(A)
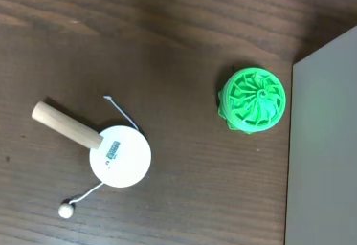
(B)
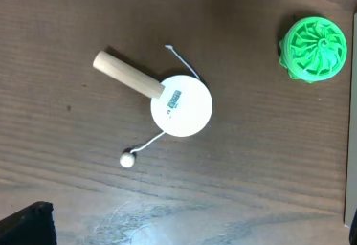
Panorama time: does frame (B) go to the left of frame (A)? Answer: Yes.
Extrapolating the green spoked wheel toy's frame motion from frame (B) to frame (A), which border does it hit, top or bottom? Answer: Bottom.
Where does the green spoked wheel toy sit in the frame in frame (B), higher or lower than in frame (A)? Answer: Higher.
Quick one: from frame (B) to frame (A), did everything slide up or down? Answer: Down.
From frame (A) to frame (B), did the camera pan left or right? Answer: Left.
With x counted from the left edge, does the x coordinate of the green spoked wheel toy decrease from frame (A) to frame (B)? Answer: No.
